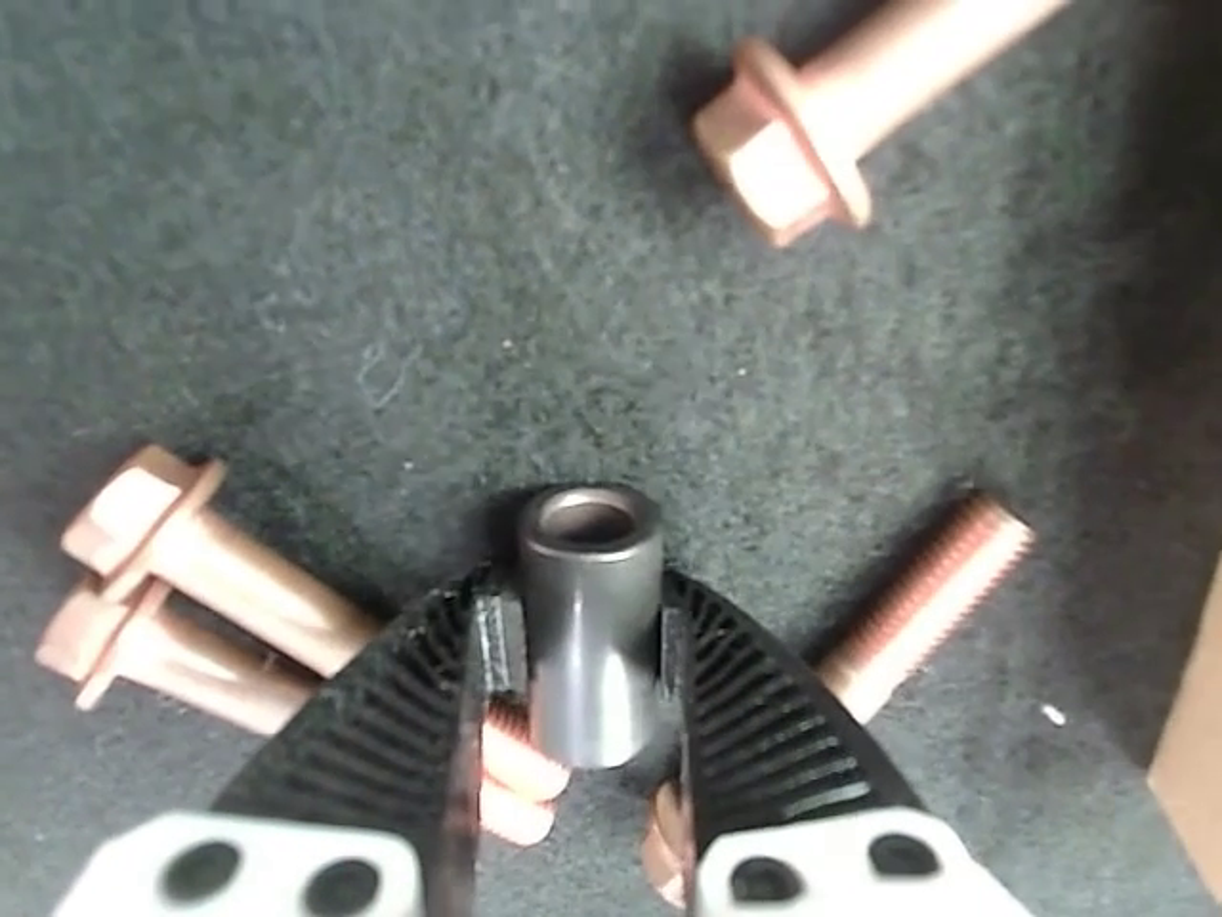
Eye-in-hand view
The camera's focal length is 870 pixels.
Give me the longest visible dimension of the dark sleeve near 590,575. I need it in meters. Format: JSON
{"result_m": 0.040}
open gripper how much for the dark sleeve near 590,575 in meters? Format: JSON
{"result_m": 0.018}
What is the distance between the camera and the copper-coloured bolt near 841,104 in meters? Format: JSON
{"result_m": 0.096}
